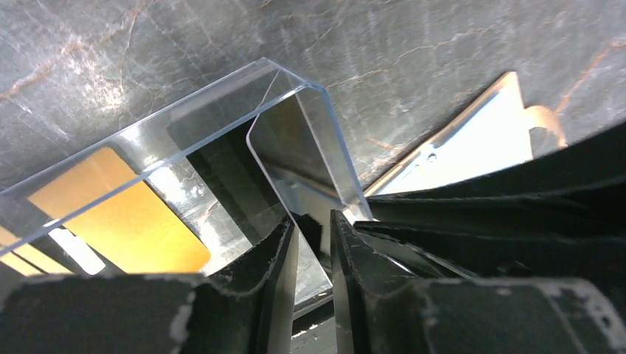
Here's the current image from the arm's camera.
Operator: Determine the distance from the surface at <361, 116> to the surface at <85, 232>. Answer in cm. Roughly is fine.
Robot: approx. 16cm
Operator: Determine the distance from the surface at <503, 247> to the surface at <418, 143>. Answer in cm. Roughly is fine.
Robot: approx. 14cm
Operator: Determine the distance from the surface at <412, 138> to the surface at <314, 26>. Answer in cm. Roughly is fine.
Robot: approx. 10cm
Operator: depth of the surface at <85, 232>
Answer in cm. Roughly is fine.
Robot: approx. 16cm
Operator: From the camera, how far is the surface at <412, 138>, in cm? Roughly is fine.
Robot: approx. 21cm
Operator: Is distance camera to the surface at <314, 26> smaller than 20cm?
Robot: yep
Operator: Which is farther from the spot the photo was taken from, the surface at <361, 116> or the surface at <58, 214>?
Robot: the surface at <361, 116>
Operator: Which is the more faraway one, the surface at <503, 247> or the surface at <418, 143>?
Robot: the surface at <418, 143>
